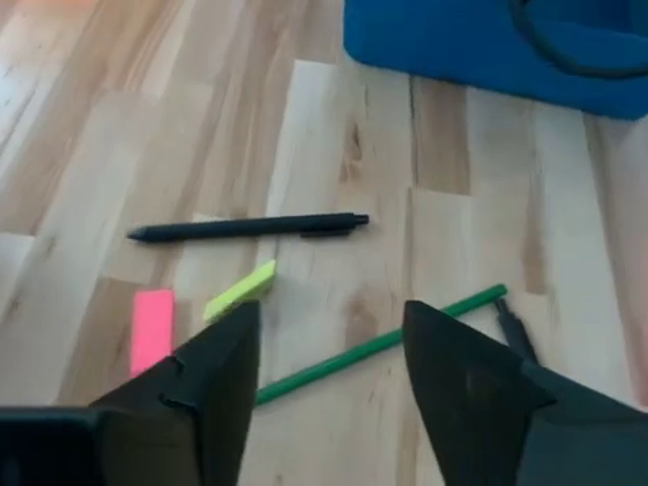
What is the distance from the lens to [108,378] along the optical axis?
0.224 metres

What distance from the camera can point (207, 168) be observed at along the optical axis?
0.942ft

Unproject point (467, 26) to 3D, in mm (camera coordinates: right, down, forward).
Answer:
(94, -143, 294)

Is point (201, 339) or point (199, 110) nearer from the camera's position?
point (201, 339)

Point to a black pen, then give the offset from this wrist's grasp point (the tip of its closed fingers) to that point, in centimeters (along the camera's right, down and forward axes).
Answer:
(250, 231), offset (-4.9, -2.7, 15.5)

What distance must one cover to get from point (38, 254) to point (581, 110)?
39.1 cm

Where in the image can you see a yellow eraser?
(239, 292)

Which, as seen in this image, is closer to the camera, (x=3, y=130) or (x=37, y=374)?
(x=37, y=374)

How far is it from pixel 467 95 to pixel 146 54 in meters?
0.247

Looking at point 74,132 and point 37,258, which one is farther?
point 74,132

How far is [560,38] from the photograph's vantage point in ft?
0.944

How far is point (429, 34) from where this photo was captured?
30.5 cm

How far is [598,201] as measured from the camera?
1.012 feet

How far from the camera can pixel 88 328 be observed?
234 millimetres

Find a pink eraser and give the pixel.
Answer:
[153,328]

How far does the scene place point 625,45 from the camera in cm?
28.5

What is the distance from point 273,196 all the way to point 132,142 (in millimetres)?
104

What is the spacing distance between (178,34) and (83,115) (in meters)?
0.102

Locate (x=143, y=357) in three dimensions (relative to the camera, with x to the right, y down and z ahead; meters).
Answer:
(-0.096, 0.060, 0.225)

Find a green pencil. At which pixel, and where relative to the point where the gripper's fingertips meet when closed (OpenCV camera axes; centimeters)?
(378,347), offset (2.6, 3.8, 13.5)

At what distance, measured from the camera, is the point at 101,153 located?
28.3 cm
